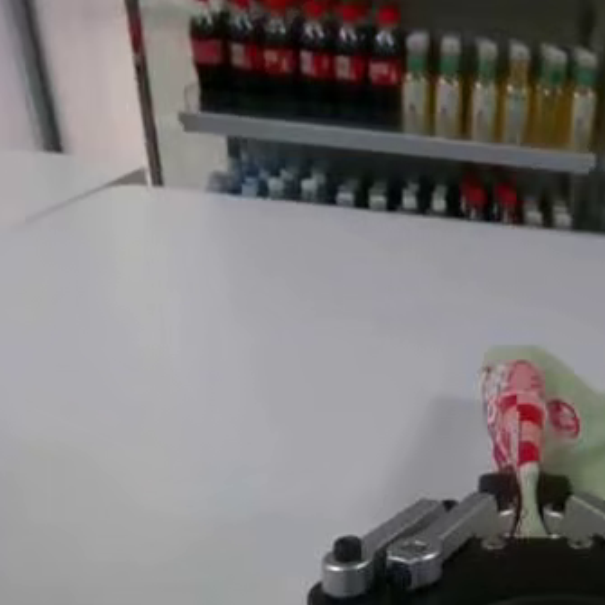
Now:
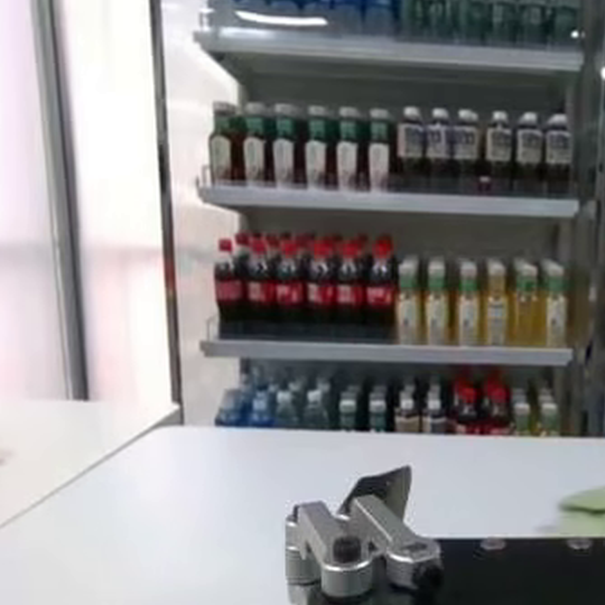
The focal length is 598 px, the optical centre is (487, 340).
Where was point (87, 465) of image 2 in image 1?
[25, 217]
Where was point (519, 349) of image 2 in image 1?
[537, 150]
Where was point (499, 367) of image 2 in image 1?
[513, 171]
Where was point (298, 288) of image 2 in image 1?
[289, 55]
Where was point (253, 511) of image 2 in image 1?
[224, 283]
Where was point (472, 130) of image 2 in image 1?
out of view
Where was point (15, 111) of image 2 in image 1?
out of view
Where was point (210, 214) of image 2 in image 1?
out of view
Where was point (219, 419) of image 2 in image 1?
hidden
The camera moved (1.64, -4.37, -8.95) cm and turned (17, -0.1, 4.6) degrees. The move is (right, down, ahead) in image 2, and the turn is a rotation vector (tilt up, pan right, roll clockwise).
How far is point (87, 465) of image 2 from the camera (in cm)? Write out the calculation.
Same point in image 1: (25, 217)
Lens distortion: too large to triangulate
Estimated depth ≈ 53.4 cm
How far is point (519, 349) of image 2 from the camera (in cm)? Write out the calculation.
Same point in image 1: (537, 150)
Lens distortion: small
Corrected for the turn = (537, 150) rotated by (-17, 0.1, -4.6) degrees = (528, 330)
Parallax in y = 330 - 349 = -19 px
Pixels from centre = 330 - 340 = -10 px
Depth = (focal length * move down - pixels from centre * move ahead) / parallax = (598 * (-4.37) - (-10) * (-8.95)) / (-19) = (-2613.26 - 89.5) / (-19) = -2702.76 / (-19) = 142.3 cm
